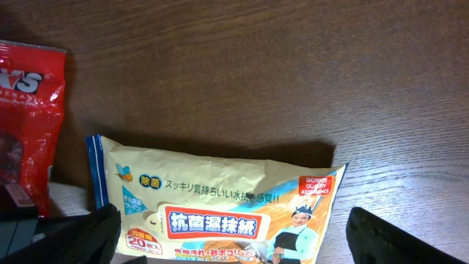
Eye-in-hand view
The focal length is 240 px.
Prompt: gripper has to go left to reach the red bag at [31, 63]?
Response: yes

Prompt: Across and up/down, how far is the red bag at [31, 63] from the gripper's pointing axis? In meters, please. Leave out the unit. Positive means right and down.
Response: [-0.175, -0.040]

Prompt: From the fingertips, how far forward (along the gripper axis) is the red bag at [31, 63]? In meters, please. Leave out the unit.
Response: 0.137

